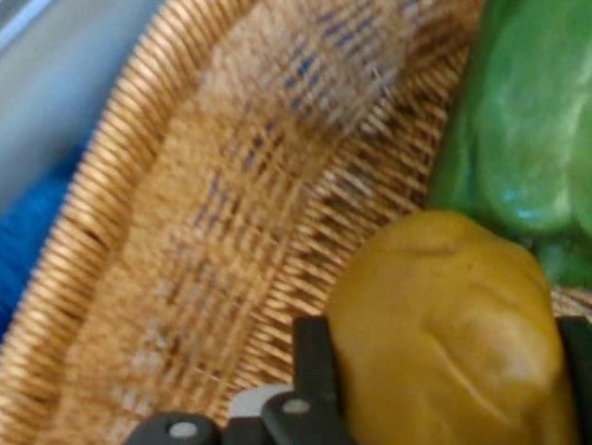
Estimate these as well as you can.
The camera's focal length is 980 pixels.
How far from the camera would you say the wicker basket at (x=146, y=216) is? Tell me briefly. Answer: Maybe 25.4 centimeters.
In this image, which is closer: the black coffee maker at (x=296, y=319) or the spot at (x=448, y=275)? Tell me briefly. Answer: I can't find the black coffee maker in this picture.
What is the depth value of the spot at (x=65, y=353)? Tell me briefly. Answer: The spot at (x=65, y=353) sits about 24.0 centimeters away.
